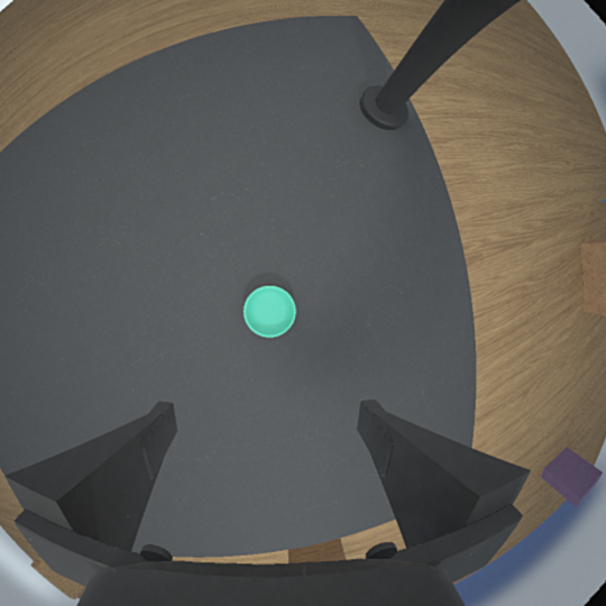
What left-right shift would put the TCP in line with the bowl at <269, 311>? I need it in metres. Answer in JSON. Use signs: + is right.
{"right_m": 0.006}
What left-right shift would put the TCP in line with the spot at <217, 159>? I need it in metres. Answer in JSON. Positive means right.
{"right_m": -0.077}
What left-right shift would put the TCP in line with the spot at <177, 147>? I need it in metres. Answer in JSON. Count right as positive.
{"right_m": -0.144}
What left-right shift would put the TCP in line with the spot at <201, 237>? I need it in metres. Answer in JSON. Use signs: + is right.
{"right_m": -0.098}
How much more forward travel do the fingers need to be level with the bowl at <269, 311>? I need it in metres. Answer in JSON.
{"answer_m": 0.302}
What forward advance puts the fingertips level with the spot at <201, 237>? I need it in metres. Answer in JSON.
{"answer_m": 0.305}
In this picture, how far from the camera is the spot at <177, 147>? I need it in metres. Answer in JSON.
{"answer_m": 0.377}
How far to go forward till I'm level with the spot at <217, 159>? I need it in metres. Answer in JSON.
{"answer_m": 0.303}
